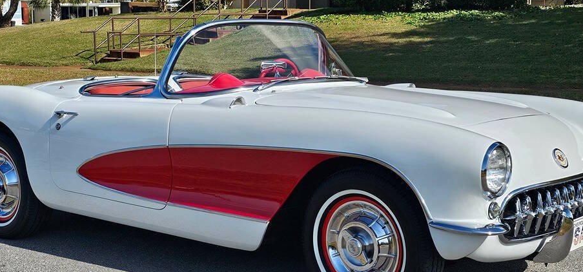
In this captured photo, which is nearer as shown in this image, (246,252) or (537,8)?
(246,252)

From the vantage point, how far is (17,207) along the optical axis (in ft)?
16.8

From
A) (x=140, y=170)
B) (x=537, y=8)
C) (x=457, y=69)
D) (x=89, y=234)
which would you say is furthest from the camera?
(x=537, y=8)

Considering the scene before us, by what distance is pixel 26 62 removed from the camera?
23.5 m

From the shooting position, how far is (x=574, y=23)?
739 inches

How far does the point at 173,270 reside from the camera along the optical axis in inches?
177

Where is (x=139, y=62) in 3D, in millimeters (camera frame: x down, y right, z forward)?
(-1945, -3995, 21389)

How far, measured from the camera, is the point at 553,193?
365cm

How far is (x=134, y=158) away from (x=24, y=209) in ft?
3.53

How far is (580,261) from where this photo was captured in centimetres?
460

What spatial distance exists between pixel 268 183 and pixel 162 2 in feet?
106

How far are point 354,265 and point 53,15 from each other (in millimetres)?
61052

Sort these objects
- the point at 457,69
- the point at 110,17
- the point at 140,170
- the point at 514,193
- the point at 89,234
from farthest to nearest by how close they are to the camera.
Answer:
the point at 110,17, the point at 457,69, the point at 89,234, the point at 140,170, the point at 514,193

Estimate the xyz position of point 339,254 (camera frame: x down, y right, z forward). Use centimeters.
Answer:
(56, 23, 381)

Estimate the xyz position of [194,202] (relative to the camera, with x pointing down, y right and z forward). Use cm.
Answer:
(35, -51, 420)

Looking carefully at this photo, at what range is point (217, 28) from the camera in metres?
4.86

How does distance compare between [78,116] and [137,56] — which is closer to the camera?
[78,116]

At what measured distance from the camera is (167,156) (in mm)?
4286

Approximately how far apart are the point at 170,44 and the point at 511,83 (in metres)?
10.7

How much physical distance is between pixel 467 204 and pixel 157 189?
1769 millimetres

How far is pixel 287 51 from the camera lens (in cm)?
494

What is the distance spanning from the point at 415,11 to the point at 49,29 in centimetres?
1502

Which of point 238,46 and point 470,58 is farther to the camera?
point 470,58
